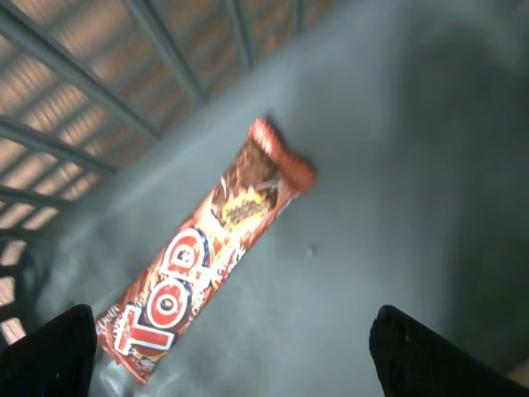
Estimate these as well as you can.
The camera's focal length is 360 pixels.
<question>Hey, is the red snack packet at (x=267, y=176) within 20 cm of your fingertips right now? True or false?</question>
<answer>True</answer>
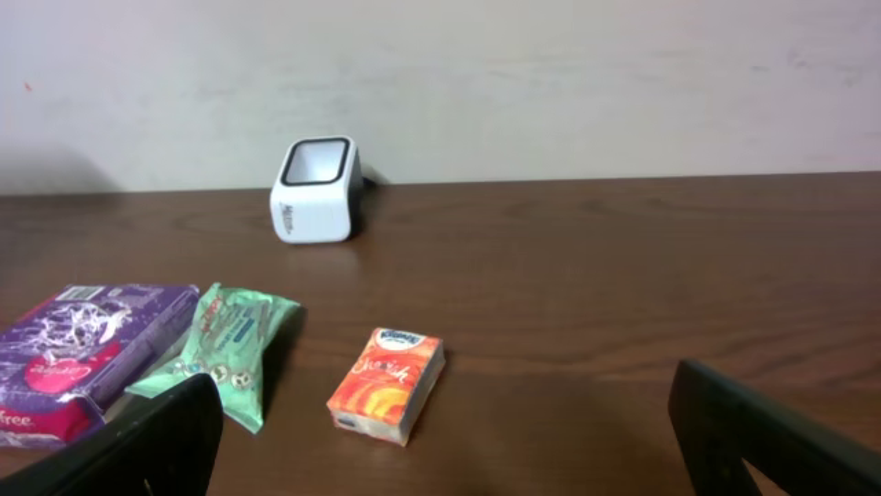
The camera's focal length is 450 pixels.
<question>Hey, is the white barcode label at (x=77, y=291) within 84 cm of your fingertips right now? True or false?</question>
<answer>True</answer>
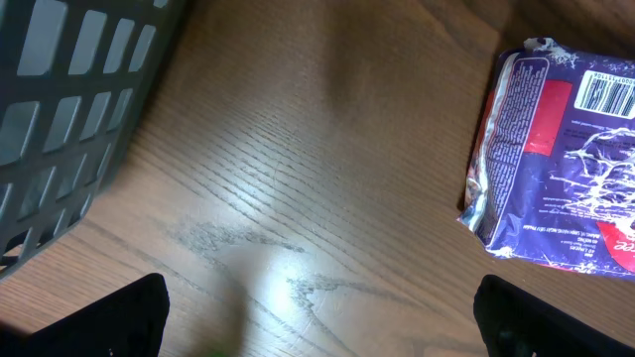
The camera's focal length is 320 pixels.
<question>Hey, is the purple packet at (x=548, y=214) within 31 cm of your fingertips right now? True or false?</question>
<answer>True</answer>
